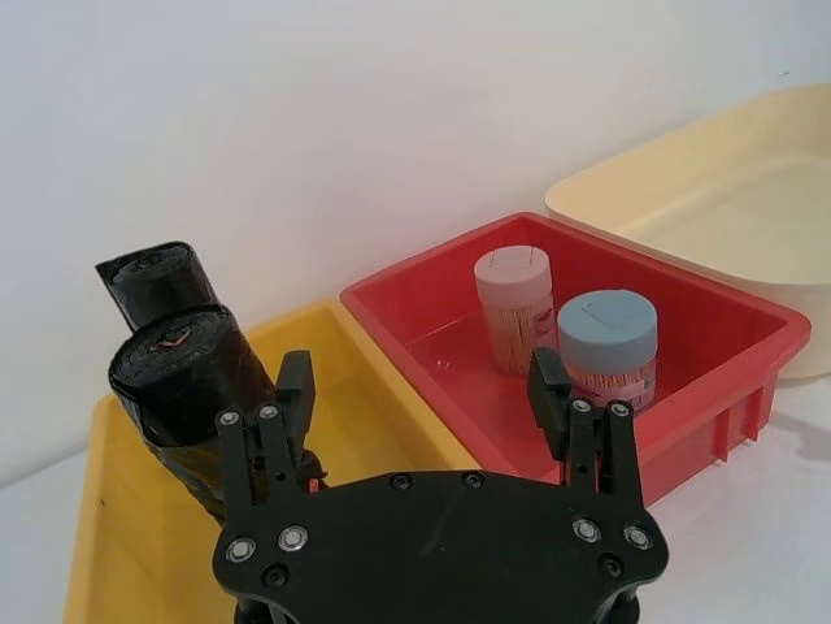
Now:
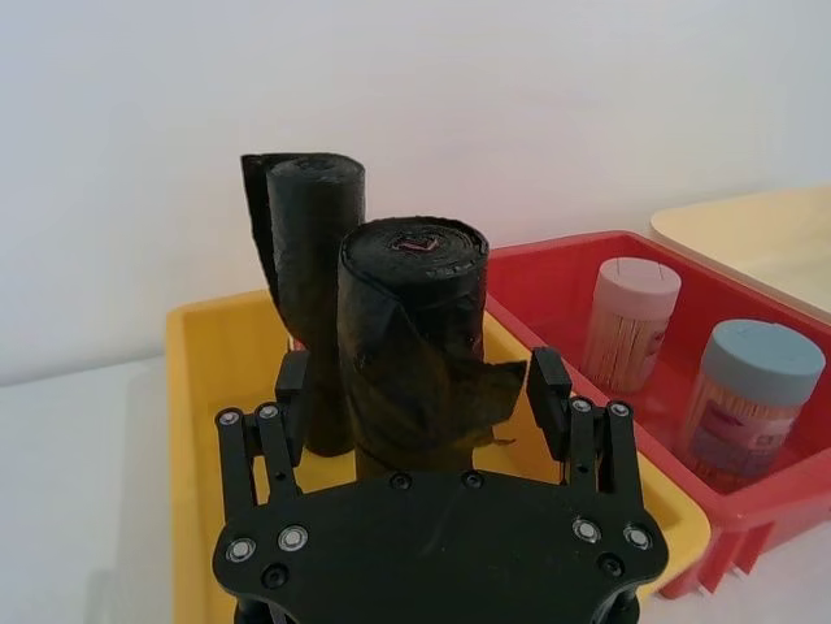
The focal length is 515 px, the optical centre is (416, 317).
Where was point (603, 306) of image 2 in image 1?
[485, 302]
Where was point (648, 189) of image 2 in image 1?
[560, 158]
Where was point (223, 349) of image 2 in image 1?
hidden
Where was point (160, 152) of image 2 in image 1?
[70, 262]
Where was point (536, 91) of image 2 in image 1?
[407, 105]
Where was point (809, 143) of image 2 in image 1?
[728, 63]
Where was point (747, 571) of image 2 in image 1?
hidden
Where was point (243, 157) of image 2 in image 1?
[98, 267]
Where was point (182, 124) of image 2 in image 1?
[81, 233]
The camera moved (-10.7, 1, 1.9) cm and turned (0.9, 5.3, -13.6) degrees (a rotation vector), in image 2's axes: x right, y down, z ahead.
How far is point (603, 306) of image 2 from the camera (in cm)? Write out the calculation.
In image 1: (485, 302)
Lens distortion: small
With the camera's turn undone = (485, 302) rotated by (-0.9, -5.3, 13.6) degrees = (438, 321)
Shift in x = 438 - 603 = -165 px
Pixels from centre = 438 - 416 = 22 px
Depth = (focal length × move right - pixels from centre × move ahead) / shift = (515 × (-10.7) - 22 × 1.9) / (-165) = (-5510.5 - 41.8) / (-165) = -5552.3 / (-165) = 33.7 cm
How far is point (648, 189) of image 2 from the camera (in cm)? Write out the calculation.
In image 1: (560, 158)
Lens distortion: small
With the camera's turn undone = (560, 158) rotated by (-0.9, -5.3, 13.6) degrees = (541, 202)
Shift in x = 541 - 648 = -107 px
Pixels from centre = 541 - 416 = 125 px
Depth = (focal length × move right - pixels from centre × move ahead) / shift = (515 × (-10.7) - 125 × 1.9) / (-107) = (-5510.5 - 237.5) / (-107) = -5748 / (-107) = 53.7 cm
